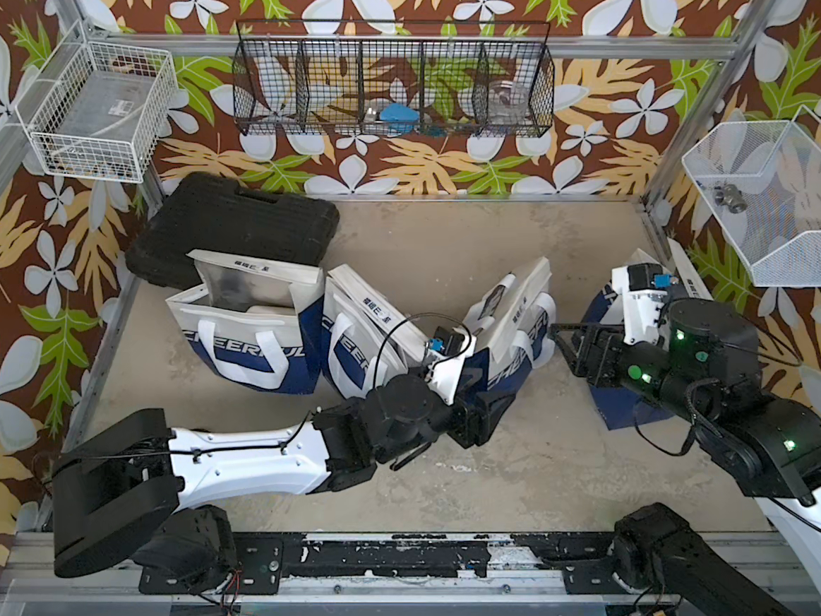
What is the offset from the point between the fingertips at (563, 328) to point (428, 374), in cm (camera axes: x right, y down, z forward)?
-18.1, 5.5, -2.5
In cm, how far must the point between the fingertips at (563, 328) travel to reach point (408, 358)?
20.9
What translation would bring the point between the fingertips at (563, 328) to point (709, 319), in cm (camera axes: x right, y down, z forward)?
6.5, -3.8, -19.9
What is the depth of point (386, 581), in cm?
74.6
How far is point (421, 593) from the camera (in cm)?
74.5
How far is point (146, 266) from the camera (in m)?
1.03
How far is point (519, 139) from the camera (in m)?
1.16
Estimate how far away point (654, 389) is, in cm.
55.2
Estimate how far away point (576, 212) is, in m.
1.23
